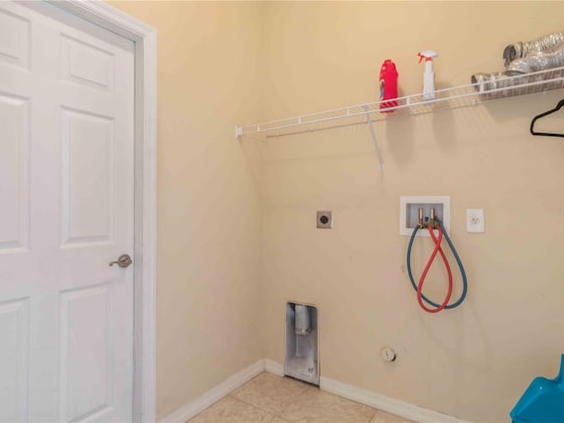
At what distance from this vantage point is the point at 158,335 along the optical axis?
68.8 inches

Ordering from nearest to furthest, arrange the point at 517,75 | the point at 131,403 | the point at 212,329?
the point at 517,75 → the point at 131,403 → the point at 212,329

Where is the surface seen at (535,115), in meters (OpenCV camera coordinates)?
(1.21, -0.46, 1.61)

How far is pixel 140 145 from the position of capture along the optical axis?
168 centimetres

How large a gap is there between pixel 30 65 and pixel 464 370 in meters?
2.50

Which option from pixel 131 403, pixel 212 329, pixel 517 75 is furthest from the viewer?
pixel 212 329

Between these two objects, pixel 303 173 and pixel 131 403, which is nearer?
pixel 131 403

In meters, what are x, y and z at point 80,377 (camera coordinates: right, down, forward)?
(-0.93, 0.77, 1.50)

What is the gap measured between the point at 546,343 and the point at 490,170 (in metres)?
0.86

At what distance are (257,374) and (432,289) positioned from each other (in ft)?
4.48

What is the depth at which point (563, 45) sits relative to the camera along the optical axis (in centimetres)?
141

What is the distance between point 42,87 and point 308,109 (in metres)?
1.50

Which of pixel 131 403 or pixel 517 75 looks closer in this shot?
pixel 517 75

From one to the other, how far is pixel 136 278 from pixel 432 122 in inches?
71.1

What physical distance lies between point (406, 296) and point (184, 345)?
1308 mm

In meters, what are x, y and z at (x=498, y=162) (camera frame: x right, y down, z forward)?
(1.09, -0.25, 1.69)

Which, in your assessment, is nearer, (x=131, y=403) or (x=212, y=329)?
(x=131, y=403)

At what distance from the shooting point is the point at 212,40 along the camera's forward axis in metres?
2.05

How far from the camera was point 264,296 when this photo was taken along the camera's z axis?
2469 mm

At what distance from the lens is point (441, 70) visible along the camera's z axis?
5.99ft

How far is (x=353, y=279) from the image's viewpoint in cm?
210

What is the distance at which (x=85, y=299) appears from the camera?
1.52 meters

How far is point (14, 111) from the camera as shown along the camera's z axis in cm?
129
